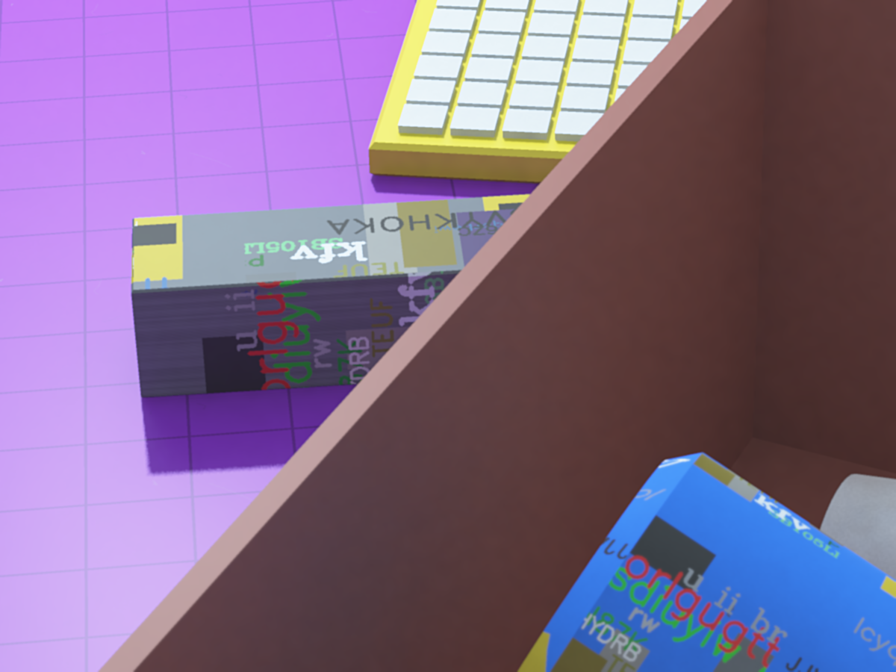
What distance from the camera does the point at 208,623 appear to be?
66.9cm

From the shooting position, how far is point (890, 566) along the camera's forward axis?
0.86 meters

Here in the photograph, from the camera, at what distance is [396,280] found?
1010 millimetres

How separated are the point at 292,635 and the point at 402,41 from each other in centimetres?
55.3

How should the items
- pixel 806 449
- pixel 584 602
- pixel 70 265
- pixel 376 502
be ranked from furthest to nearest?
pixel 70 265
pixel 806 449
pixel 376 502
pixel 584 602

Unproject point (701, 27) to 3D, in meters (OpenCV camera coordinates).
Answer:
(0.070, -0.085, 0.871)

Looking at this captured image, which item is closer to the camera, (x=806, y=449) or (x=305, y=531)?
(x=305, y=531)

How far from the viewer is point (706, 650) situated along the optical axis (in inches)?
25.95

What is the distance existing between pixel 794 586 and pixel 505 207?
38.9cm

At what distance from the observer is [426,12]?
1221mm

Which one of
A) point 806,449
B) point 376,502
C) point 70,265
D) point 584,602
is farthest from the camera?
point 70,265

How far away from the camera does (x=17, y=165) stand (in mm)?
1158

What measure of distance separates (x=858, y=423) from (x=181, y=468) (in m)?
0.21

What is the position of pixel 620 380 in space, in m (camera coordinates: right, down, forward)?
(0.048, 0.012, 0.871)

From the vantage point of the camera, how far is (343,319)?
1017mm

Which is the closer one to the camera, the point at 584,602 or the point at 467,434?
the point at 584,602

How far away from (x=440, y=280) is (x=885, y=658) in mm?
369

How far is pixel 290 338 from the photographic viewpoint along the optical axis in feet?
3.34

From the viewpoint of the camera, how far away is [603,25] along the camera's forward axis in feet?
3.94

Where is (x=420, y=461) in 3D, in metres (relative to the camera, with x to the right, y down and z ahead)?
(-0.007, 0.030, 0.754)

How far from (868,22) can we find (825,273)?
0.09 meters

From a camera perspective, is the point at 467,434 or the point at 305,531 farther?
the point at 467,434

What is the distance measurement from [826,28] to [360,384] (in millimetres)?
243
